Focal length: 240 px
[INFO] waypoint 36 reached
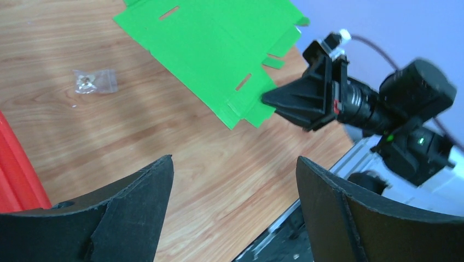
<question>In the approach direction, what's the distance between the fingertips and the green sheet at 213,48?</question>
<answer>approx. 18.2 centimeters</answer>
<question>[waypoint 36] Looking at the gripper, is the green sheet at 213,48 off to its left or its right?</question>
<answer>left</answer>
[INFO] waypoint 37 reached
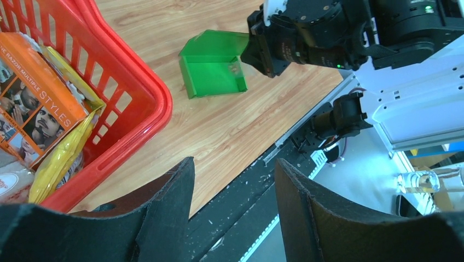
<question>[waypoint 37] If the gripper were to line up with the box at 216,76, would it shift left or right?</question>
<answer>left</answer>
